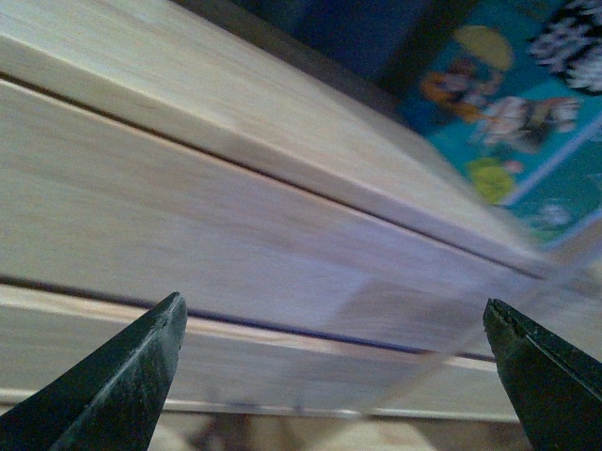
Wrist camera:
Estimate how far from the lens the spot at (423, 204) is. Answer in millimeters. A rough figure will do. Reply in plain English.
Roughly 265 millimetres from the viewpoint.
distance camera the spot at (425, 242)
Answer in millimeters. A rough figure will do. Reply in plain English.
The camera is 273 millimetres from the spot at (425, 242).
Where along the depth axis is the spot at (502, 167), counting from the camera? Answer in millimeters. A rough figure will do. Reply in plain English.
Roughly 347 millimetres from the viewpoint.
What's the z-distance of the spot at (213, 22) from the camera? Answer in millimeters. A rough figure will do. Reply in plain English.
Somewhere near 335 millimetres.
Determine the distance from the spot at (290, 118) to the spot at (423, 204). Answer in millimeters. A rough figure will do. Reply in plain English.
The distance is about 111 millimetres.
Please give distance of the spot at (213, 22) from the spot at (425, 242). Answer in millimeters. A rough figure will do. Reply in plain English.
approx 267 millimetres
